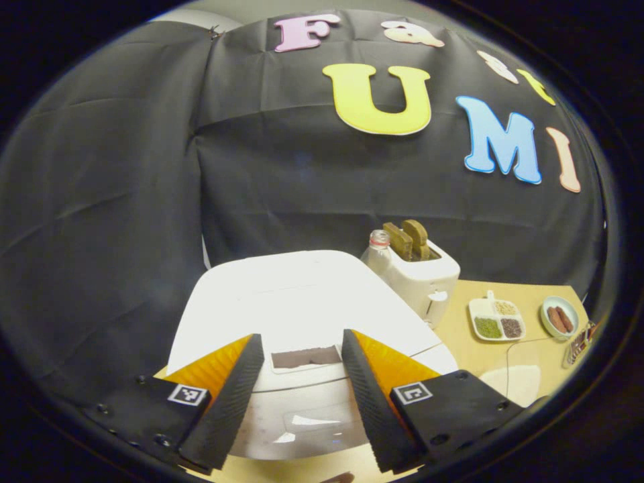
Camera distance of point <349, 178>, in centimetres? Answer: 66.5
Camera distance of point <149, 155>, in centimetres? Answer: 50.3
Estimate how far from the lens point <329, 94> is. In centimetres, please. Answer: 54.8
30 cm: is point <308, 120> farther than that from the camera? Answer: yes
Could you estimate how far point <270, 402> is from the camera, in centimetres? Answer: 9.6
